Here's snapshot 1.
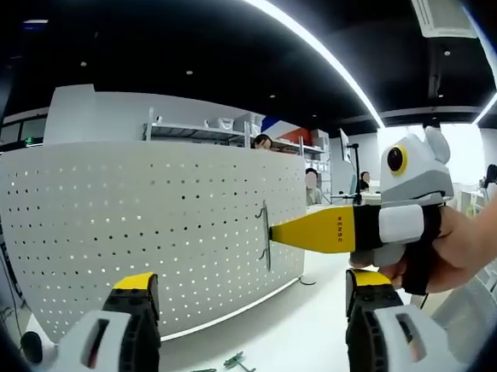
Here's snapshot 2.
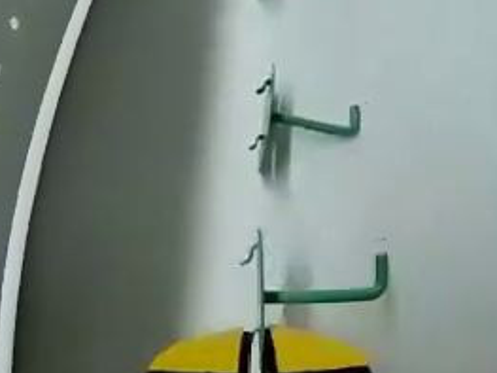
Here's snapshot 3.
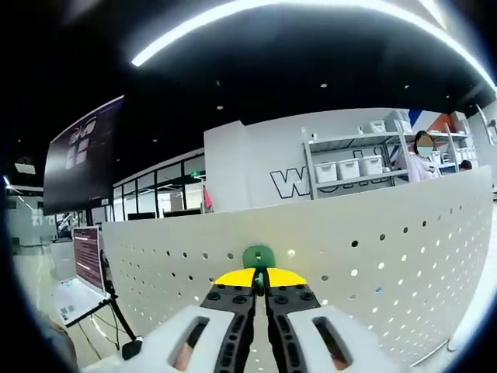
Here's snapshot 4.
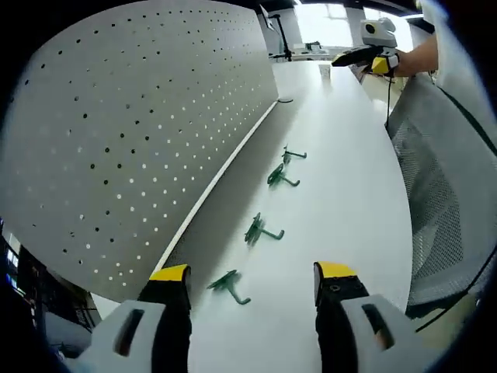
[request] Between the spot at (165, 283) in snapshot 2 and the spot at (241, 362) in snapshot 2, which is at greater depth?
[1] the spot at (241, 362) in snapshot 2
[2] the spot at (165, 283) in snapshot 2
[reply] [2] the spot at (165, 283) in snapshot 2
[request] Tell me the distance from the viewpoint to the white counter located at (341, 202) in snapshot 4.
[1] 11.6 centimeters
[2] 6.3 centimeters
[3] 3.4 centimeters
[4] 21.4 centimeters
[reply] [4] 21.4 centimeters
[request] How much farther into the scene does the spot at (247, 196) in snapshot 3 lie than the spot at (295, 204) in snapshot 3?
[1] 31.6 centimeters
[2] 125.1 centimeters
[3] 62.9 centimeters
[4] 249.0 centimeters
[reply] [4] 249.0 centimeters
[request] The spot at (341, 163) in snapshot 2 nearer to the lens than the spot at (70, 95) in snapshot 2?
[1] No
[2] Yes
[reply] [2] Yes
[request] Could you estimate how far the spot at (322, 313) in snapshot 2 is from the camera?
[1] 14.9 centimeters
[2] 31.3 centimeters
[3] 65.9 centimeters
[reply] [1] 14.9 centimeters
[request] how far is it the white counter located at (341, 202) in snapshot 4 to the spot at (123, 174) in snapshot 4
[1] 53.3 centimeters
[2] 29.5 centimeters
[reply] [2] 29.5 centimeters
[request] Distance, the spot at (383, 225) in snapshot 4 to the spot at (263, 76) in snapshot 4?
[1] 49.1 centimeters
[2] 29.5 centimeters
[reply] [1] 49.1 centimeters
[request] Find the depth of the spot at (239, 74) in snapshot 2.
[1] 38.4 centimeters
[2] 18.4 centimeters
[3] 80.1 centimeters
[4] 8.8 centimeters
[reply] [2] 18.4 centimeters
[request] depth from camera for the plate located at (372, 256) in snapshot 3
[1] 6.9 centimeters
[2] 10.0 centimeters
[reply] [2] 10.0 centimeters
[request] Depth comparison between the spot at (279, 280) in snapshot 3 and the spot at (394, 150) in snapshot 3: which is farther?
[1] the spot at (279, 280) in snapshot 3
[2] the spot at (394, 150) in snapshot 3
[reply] [2] the spot at (394, 150) in snapshot 3
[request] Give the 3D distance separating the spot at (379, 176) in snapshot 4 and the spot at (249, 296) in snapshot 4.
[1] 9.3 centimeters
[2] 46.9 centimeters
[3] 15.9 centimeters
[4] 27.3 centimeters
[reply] [4] 27.3 centimeters
